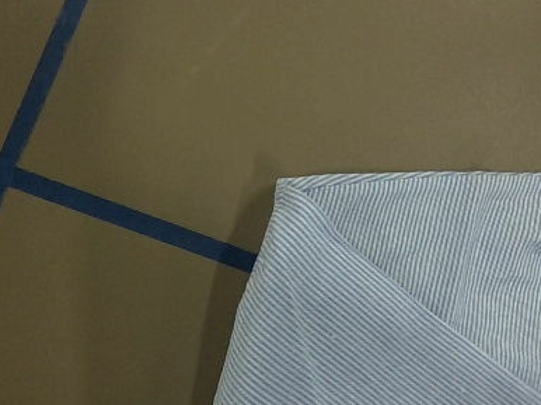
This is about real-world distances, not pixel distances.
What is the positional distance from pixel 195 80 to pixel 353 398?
0.175 meters

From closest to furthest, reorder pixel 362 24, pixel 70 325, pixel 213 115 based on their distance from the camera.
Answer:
1. pixel 70 325
2. pixel 213 115
3. pixel 362 24

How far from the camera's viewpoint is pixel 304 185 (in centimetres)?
33.2

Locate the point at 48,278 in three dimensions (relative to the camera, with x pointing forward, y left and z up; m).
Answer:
(0.301, 0.103, -0.035)

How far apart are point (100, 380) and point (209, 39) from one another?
0.571 feet

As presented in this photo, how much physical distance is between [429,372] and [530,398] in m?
0.055

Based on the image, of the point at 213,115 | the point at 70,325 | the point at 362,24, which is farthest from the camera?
the point at 362,24

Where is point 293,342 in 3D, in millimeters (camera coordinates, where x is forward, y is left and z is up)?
(307, -11, -66)

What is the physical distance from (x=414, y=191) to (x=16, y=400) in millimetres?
218

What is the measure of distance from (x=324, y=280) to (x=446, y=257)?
7.2 cm

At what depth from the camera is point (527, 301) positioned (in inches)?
13.66

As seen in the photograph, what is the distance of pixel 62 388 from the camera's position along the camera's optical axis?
297mm

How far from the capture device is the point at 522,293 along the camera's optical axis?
0.347 metres

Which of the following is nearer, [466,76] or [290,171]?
[290,171]

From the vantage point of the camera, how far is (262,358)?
11.95 inches

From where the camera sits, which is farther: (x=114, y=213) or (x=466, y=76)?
(x=466, y=76)

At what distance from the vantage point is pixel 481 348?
33.4 cm

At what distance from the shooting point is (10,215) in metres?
0.301

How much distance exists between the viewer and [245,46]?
33.3 cm

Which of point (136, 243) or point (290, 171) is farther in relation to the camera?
point (290, 171)

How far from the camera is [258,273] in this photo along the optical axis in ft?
0.996

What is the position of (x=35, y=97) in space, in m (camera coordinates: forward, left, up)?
(0.309, 0.112, 0.050)

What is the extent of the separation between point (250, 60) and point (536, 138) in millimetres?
163
